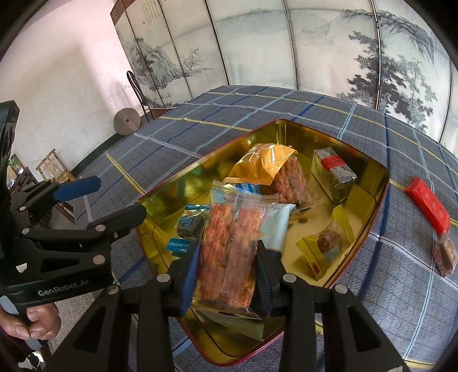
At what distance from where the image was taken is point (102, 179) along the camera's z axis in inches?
14.15

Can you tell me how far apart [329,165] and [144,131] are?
1.706 ft

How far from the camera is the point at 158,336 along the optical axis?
43 millimetres

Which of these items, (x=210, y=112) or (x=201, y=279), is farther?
(x=210, y=112)

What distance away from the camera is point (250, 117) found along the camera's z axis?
1.253 feet

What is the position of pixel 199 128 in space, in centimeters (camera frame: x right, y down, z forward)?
(-6.3, -16.8, 39.5)

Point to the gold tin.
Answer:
[367, 225]

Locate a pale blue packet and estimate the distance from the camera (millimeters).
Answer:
[276,226], 150 millimeters

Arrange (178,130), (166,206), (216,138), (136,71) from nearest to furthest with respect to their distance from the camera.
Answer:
1. (166,206)
2. (216,138)
3. (178,130)
4. (136,71)

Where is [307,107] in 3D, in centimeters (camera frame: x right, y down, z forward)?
(21.1, -23.5, 37.7)

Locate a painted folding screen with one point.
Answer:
(286, 46)

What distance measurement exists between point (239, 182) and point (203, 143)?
0.624 feet

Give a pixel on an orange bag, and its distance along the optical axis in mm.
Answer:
[266, 166], 182 mm

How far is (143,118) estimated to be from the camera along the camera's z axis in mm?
2419

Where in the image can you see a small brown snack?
(445, 253)

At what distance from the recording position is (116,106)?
2.267 meters

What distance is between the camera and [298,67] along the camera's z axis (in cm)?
72.9

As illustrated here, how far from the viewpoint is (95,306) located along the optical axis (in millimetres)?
50

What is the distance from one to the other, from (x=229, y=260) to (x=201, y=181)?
0.141 metres

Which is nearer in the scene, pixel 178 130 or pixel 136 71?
pixel 178 130

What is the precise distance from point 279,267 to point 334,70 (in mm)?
1031

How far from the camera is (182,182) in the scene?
212 millimetres

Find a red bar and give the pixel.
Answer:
(430, 205)
